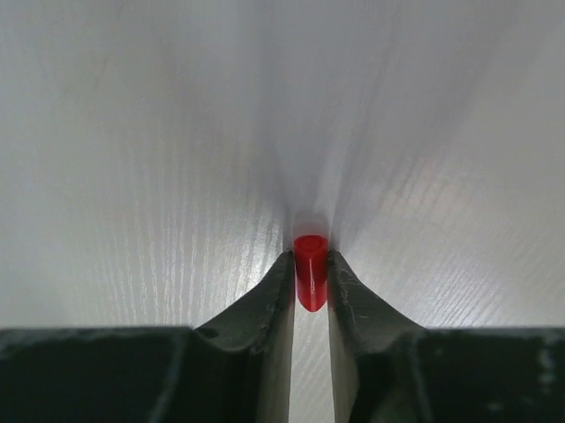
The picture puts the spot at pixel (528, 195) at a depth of 127 mm.
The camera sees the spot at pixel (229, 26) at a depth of 105 mm.
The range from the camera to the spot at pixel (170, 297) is 172 mm.
